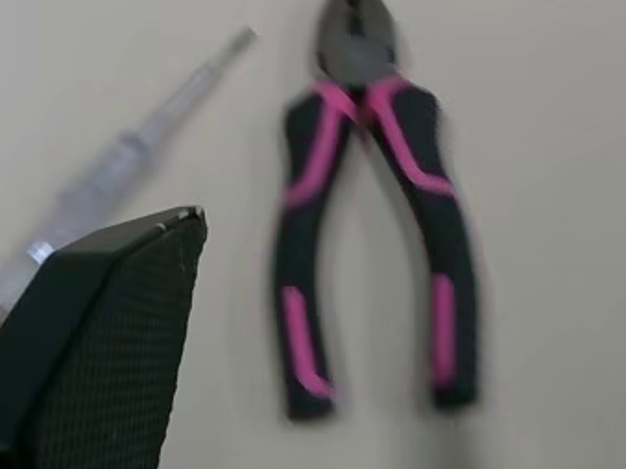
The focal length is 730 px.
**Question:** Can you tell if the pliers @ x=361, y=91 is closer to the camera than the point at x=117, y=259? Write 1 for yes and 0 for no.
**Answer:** 0

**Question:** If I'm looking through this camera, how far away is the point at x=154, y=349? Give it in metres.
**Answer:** About 0.087 metres

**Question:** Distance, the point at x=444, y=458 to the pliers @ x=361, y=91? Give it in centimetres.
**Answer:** About 11.1 centimetres

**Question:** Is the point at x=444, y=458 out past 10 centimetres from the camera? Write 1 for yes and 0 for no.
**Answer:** 1

